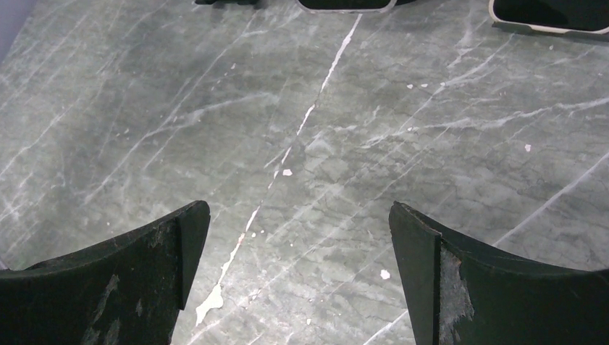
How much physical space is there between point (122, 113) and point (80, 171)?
0.085 m

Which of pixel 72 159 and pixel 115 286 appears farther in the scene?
pixel 72 159

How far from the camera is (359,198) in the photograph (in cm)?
24.3

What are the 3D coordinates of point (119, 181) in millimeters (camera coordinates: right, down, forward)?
(-198, 10, 339)

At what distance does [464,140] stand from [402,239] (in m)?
0.133

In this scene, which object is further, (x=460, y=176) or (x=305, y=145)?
(x=305, y=145)

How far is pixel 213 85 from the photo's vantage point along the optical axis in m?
0.319

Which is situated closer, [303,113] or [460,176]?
[460,176]

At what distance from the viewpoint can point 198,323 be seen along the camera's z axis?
27.1 cm

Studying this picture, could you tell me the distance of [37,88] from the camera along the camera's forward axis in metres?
0.433

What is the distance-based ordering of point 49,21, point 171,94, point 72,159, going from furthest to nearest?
point 49,21 > point 72,159 > point 171,94

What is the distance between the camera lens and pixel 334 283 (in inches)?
9.31

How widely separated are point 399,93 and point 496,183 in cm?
9.7

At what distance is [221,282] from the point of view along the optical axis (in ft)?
0.887

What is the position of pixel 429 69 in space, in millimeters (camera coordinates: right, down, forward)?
(99, -81, 244)

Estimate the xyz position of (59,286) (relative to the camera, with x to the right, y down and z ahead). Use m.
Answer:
(-0.049, 0.023, 0.063)

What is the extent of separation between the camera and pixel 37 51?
452mm

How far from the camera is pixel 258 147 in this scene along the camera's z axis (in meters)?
0.285

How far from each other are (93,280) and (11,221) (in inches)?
17.68

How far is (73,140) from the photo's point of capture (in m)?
0.381

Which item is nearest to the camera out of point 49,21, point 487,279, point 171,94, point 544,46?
point 487,279

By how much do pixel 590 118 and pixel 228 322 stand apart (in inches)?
11.93
